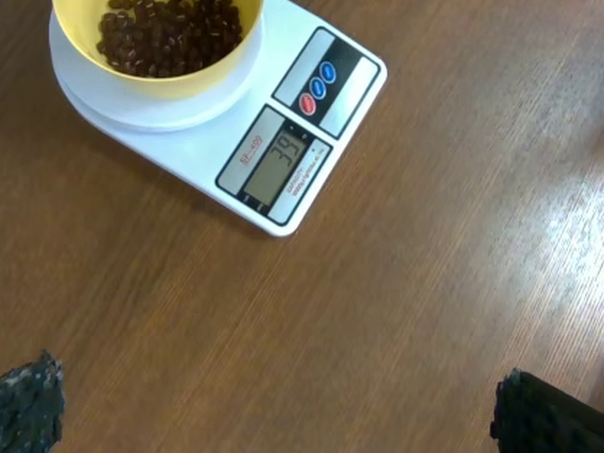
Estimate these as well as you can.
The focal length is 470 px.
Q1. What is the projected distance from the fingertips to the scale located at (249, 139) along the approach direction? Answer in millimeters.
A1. roughly 241 mm

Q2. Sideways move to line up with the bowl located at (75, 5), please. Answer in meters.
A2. 0.125 m left

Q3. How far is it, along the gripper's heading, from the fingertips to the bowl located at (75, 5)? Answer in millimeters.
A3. roughly 234 mm

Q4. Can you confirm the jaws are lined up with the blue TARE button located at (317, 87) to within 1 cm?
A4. no

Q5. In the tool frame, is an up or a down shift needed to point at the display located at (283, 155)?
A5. down

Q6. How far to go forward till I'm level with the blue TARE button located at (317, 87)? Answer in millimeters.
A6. roughly 270 mm

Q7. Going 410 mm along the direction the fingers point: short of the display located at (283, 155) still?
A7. no

